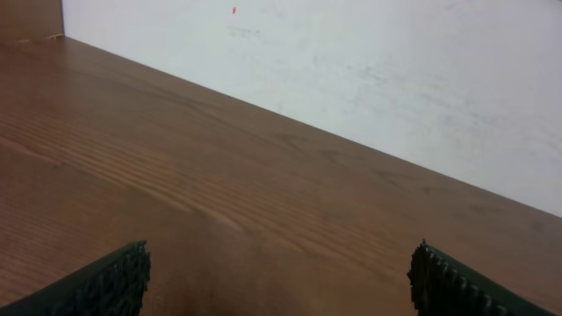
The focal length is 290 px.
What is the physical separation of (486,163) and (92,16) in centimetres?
89.2

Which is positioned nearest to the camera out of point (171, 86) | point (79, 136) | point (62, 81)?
point (79, 136)

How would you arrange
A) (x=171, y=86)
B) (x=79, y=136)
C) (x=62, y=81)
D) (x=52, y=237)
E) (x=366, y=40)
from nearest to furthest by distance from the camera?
(x=52, y=237) → (x=79, y=136) → (x=62, y=81) → (x=366, y=40) → (x=171, y=86)

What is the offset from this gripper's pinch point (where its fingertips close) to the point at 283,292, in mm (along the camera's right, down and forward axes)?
(1, 96, 178)

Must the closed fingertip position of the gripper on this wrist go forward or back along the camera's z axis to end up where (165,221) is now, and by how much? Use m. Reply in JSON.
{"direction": "forward", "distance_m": 0.203}

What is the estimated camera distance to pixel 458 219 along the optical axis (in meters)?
0.492

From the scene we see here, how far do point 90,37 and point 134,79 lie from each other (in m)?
0.180

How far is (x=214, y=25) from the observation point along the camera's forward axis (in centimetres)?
56.1

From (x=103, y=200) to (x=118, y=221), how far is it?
0.034 meters

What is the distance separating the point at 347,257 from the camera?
1.107 feet

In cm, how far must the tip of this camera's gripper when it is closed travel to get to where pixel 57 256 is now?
23.9

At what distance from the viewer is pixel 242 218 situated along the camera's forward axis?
33.7 cm

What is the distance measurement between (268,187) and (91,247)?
215mm

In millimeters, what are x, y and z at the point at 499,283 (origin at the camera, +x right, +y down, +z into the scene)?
(295, 170, 385)

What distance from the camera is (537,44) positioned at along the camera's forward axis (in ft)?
1.624

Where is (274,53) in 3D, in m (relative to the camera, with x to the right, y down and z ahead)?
(-0.017, -0.209, 0.570)

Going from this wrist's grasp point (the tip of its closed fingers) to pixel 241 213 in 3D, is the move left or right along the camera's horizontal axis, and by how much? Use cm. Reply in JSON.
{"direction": "left", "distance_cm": 4.8}

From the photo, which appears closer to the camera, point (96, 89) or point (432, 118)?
point (96, 89)

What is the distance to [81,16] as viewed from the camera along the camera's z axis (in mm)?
591

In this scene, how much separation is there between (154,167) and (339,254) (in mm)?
254

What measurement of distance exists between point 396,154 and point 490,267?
11.18 inches

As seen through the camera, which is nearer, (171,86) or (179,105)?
(179,105)

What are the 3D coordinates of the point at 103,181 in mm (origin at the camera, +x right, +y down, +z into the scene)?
(-201, 26, 317)

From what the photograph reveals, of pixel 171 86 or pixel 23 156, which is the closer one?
pixel 23 156

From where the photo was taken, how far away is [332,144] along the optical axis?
0.581 meters

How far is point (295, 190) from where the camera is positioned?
0.415 meters

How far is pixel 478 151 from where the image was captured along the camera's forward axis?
0.603 metres
